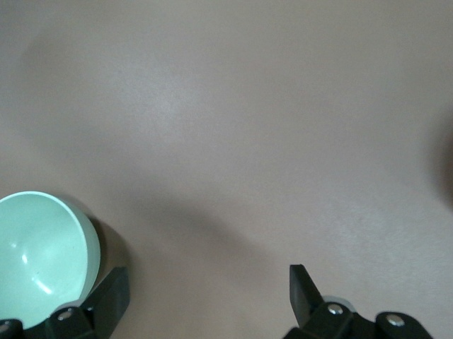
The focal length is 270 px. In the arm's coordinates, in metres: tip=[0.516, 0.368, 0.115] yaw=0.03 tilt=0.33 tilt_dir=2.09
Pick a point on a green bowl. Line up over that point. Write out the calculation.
Green bowl: at (39, 258)
Spot straight below the gripper: (235, 248)
Gap right in the picture ≈ -0.218 m
Gap up in the picture ≈ -0.009 m
Picture right, in the arm's axes = (cos(yaw), sin(yaw)) = (cos(0.03), sin(0.03)) = (1.000, 0.030)
Picture up, in the arm's axes = (-sin(yaw), cos(yaw)) = (-0.030, 1.000)
Move = gap right × picture right + gap up × picture up = -0.218 × (1.000, 0.030) + (-0.009) × (-0.030, 1.000) = (-0.218, -0.016) m
New position = tip + move = (0.516, 0.368) + (-0.218, -0.016) = (0.298, 0.352) m
Distance to move = √((-0.218)² + (-0.016)²) = 0.219 m
Lined up to begin with (within 0.02 m)? 0.219 ≥ 0.02, so no
